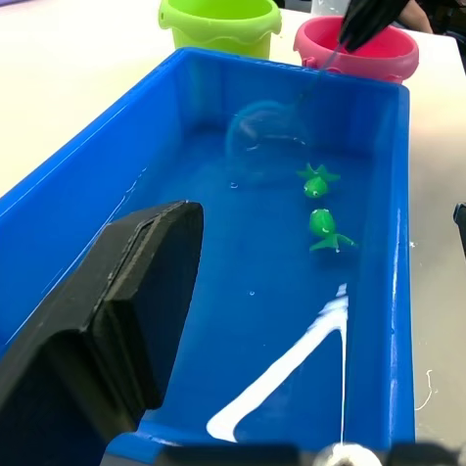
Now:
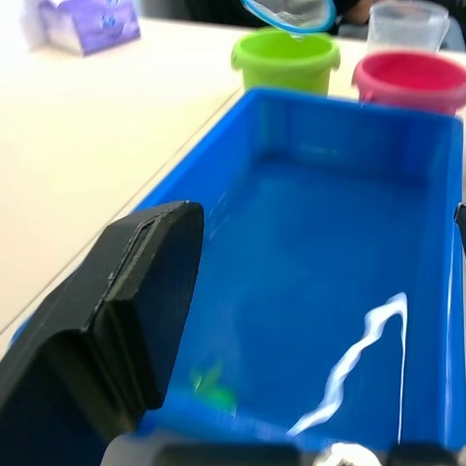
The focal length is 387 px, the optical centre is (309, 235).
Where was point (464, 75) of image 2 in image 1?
[411, 44]
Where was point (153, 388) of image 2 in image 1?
on the gripper
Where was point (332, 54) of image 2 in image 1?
[273, 15]
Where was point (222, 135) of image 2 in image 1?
[144, 98]
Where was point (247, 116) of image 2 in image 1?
[175, 79]
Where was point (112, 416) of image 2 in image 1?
on the gripper
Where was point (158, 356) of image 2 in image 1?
on the gripper
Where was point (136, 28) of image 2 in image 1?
out of view
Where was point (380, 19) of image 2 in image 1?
out of view
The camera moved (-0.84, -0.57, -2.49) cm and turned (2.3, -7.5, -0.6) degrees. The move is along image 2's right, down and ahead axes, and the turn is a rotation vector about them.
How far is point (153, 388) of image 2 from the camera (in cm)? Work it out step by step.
Same point in image 1: it moves with the camera, so can't triangulate
Depth ≈ 6.7 cm
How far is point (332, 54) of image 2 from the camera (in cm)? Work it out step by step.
Same point in image 1: (273, 15)
Lens distortion: small
With the camera's turn undone = (273, 15) rotated by (-2.3, 7.5, 0.6) degrees = (326, 36)
Disparity in y = 36 − 54 = -18 px
Pixels from centre = 36 − 235 = -199 px
Depth = (focal length × move down − pixels from centre × move ahead) / disparity = (387 × (-0.57) − (-199) × (-2.49)) / (-18) = (-220.59 − 495.51) / (-18) = -716.1 / (-18) = 39.8 cm
